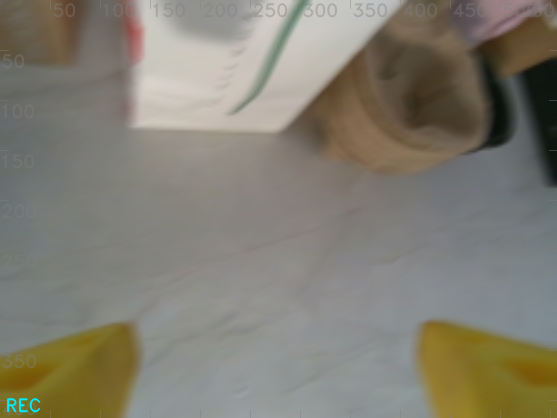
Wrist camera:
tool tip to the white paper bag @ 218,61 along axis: 12 cm
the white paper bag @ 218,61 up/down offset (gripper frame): 6 cm up
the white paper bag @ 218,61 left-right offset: 3 cm to the left
